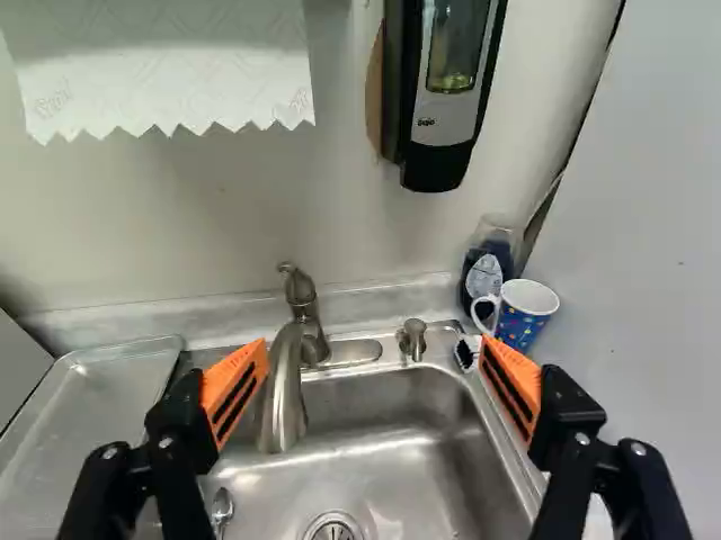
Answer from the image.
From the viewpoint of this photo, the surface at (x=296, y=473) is 54.9 cm away.
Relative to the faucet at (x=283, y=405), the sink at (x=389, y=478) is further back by 28.6 cm.
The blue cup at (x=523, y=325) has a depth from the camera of 44.2 cm.
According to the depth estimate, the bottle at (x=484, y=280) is 50.3 cm from the camera.
